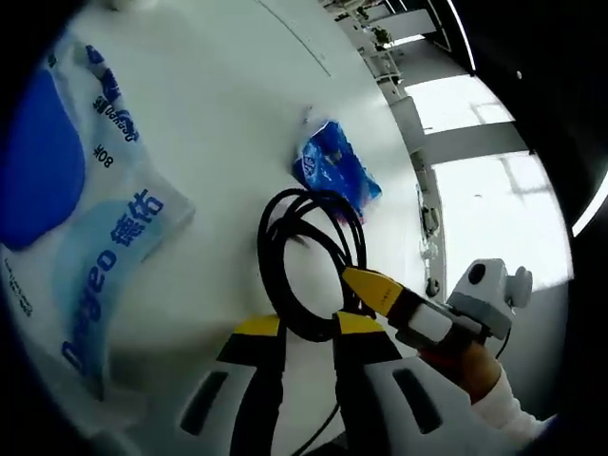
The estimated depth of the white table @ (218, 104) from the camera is 4.4 inches.
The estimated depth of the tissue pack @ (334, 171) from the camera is 8.4 inches.
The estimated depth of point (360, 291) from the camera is 5.7 inches.
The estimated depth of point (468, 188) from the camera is 73.8 inches.
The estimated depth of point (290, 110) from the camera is 7.0 inches.
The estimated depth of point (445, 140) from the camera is 88.3 inches.
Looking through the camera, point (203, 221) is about 4.0 inches away.
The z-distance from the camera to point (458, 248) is 68.8 inches.
